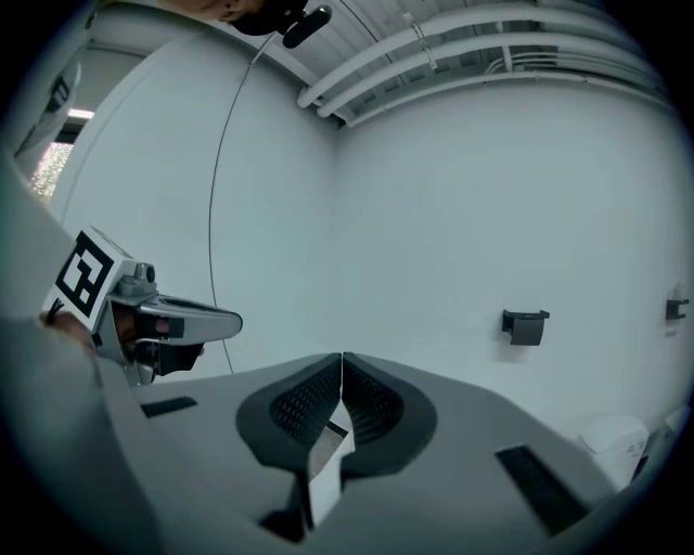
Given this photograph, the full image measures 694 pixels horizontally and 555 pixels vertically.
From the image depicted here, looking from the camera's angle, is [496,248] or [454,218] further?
[454,218]

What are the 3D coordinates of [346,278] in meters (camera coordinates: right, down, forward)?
(-0.003, 0.027, 1.082)

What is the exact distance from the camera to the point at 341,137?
1273 millimetres

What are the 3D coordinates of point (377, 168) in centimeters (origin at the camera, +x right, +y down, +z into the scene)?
(21.3, -72.4, 100.1)

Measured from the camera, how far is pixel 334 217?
3.965ft

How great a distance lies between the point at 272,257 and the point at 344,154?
3.540 feet

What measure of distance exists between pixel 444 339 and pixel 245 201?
3.907 ft

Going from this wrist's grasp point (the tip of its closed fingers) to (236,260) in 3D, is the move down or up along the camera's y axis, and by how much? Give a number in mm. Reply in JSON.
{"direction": "up", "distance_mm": 116}

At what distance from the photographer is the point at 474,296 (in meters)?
0.624

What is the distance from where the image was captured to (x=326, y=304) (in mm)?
1167

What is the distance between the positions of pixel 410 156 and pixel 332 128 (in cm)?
91.2

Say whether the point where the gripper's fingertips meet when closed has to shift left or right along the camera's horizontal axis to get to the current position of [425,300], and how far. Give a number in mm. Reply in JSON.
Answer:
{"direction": "right", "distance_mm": 399}

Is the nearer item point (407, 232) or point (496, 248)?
point (496, 248)

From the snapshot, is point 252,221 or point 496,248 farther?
point 252,221

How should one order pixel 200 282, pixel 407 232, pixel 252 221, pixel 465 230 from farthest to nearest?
1. pixel 407 232
2. pixel 252 221
3. pixel 465 230
4. pixel 200 282

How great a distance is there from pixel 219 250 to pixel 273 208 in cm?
37.7

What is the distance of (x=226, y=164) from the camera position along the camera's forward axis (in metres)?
0.607

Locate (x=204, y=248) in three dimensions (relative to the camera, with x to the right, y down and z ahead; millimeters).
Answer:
(-613, -109, 570)

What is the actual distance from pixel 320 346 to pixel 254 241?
31.92 inches

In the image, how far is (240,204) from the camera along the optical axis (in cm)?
68.8

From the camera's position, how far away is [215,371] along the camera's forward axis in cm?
56.2

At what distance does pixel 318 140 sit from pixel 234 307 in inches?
53.10

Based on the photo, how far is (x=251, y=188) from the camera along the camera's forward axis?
2.383ft

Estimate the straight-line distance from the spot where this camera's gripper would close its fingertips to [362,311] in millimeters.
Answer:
897

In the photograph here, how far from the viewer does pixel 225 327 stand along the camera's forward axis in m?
0.145

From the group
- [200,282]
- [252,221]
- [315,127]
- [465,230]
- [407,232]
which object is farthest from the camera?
[315,127]

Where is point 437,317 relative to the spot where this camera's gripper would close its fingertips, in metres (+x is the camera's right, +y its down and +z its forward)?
(0.444, 0.155, 0.611)
